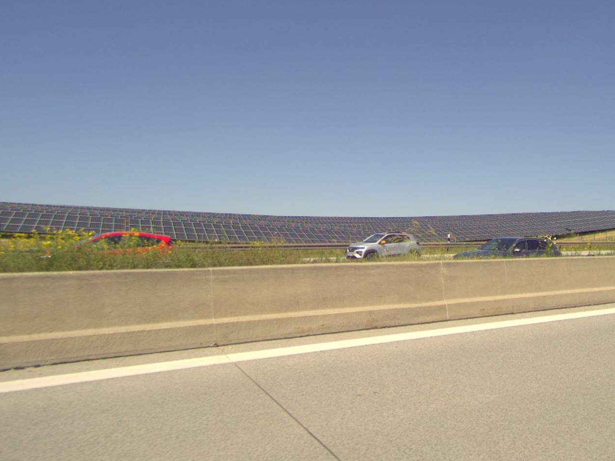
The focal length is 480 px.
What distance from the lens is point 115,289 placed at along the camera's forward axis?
5556 mm

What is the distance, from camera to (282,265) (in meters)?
6.43

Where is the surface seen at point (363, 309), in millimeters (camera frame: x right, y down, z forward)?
(808, 1083, 6867)

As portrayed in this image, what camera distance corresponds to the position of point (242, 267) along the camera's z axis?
6.18 m

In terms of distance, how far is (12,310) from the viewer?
5.15m

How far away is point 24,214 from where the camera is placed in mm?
48630

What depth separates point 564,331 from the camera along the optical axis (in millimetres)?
6331

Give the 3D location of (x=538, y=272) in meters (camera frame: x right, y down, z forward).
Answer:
(4.25, 0.75, 8.49)

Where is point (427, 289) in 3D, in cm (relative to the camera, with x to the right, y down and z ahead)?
(187, 89, 734)

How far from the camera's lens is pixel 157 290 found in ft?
18.9

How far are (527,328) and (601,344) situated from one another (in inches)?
37.4

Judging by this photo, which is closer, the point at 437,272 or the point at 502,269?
the point at 437,272

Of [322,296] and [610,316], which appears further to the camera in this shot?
[610,316]

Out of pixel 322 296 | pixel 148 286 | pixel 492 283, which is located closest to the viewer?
pixel 148 286

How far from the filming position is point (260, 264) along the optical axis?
627cm

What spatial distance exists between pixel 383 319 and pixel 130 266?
135 inches

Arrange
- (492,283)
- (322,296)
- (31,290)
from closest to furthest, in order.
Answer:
(31,290) < (322,296) < (492,283)

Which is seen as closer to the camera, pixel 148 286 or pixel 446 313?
pixel 148 286

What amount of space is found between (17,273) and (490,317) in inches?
247

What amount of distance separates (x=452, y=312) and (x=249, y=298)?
10.9 ft

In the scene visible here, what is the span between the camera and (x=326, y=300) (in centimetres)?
663

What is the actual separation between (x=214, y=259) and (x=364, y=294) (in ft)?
7.03

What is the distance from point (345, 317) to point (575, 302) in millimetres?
4896
